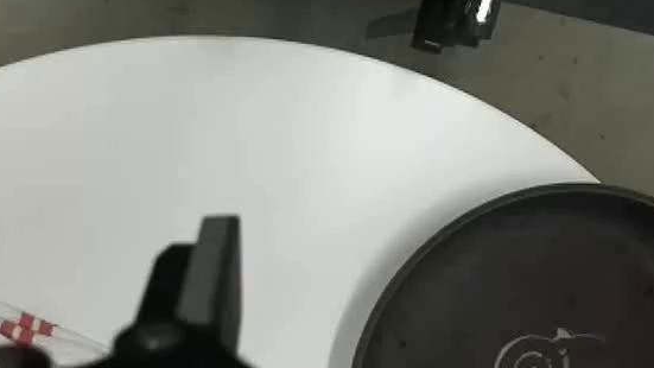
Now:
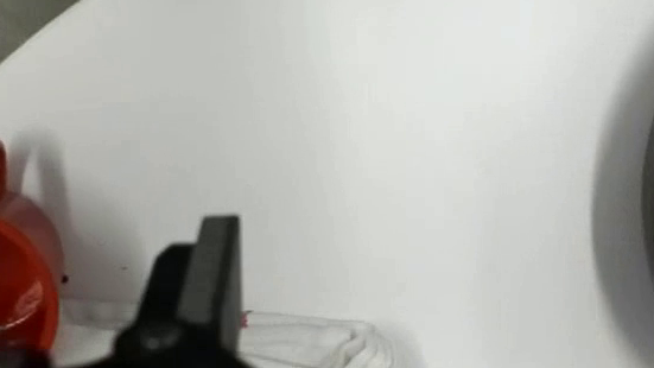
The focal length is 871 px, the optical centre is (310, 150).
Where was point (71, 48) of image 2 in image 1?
out of view
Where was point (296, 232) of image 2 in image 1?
[113, 279]
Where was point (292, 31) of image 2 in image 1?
[155, 135]
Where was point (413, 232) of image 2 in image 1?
hidden
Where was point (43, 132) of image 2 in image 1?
out of view
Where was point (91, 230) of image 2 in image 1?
out of view
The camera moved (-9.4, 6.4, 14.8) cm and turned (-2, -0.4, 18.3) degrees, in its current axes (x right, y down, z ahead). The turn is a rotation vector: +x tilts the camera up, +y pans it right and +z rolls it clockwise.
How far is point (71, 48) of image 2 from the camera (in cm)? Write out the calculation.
In image 1: out of view, so can't triangulate
Estimated depth ≈ 43.3 cm
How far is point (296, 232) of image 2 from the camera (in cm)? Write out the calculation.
In image 1: (113, 279)
Lens distortion: small
With the camera's turn undone = (113, 279) rotated by (2, 0.4, -18.3) degrees = (166, 302)
Disparity in x = 166 − 296 = -130 px
Pixels from centre = 166 − 310 = -144 px
Depth = (focal length × move right − pixels from centre × move ahead) / disparity = (871 × (-9.4) − (-144) × 14.8) / (-130) = (-8187.4 − (-2131.2)) / (-130) = -6056.2 / (-130) = 46.6 cm
